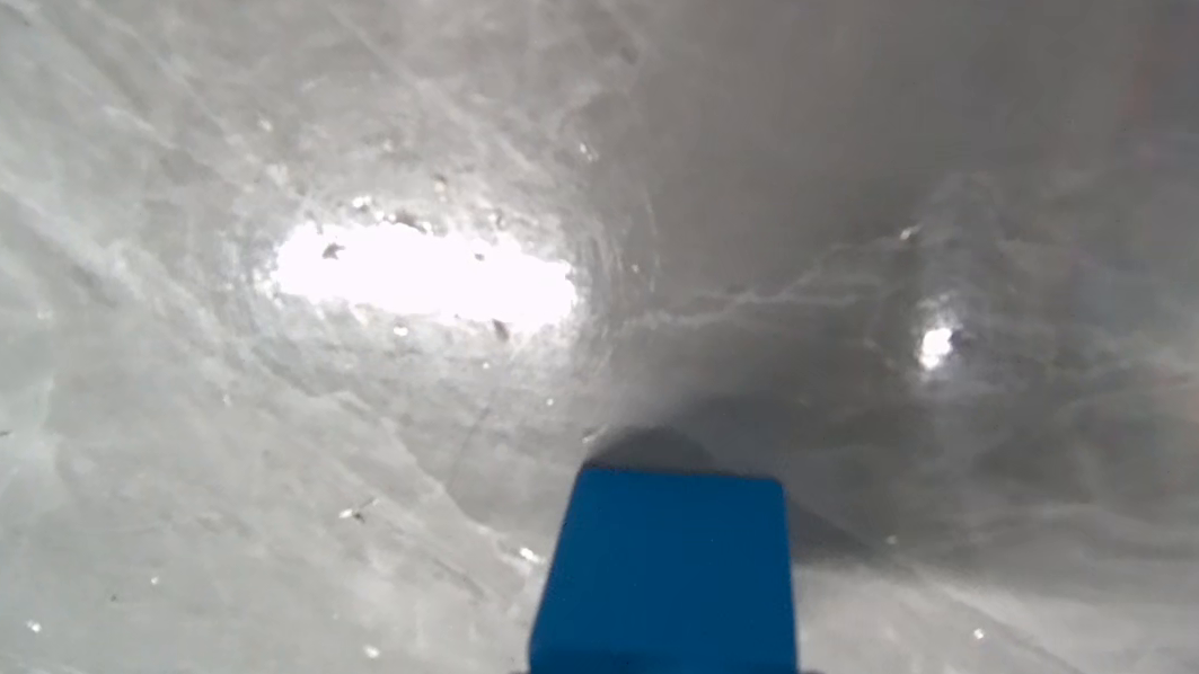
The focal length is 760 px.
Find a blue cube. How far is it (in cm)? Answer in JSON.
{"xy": [666, 626], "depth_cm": 8.7}
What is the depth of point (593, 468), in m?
0.109
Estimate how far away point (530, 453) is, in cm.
10.9
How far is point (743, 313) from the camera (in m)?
0.097
